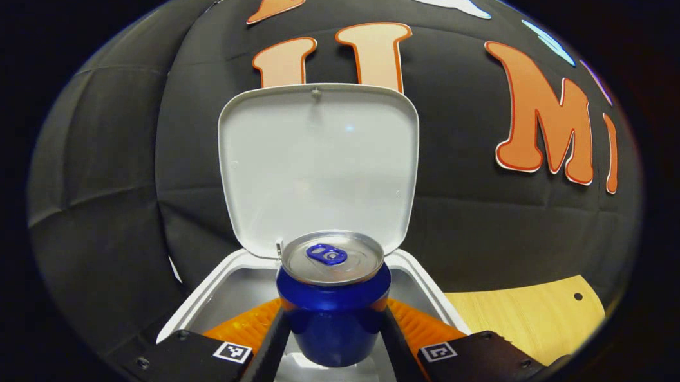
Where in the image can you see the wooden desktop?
[527, 313]

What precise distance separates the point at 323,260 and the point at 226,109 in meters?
0.182

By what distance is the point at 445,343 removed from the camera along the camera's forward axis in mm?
60

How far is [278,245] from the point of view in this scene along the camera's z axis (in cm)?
22.6

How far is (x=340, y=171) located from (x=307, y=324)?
0.528 feet

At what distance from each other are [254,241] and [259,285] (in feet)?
0.231

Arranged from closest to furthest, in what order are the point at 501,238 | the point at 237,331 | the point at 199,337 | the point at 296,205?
the point at 199,337 → the point at 237,331 → the point at 296,205 → the point at 501,238

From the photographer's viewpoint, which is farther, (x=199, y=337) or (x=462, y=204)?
(x=462, y=204)

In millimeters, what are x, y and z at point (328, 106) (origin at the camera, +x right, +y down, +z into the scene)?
(-11, -94, 186)

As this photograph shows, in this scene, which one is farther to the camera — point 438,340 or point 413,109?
point 413,109

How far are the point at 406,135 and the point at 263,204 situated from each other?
0.173 m

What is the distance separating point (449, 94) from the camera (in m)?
0.285

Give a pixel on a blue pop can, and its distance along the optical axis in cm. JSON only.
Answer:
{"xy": [334, 307], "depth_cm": 8.4}

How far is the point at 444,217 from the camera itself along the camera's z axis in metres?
0.368

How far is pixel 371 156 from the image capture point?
0.206 m

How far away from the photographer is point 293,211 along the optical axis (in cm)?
22.0

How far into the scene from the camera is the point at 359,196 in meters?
0.220

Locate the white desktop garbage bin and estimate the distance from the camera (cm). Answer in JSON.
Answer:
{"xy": [205, 298], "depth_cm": 13.3}

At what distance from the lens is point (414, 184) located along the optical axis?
21.8 cm

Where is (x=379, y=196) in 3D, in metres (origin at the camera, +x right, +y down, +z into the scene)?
(0.043, 0.006, 0.221)
